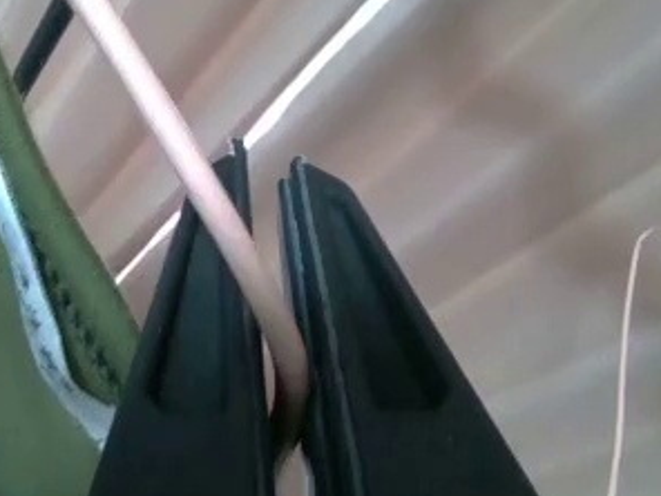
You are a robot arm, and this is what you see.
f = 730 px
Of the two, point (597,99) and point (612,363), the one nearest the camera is point (597,99).
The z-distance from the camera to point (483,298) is 0.687 meters.
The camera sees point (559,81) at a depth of 0.564 meters.
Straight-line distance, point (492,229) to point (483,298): 0.073 meters.
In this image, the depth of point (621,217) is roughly 0.592 meters.
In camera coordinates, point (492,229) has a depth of 0.649 meters.
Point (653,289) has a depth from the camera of 0.609 meters.
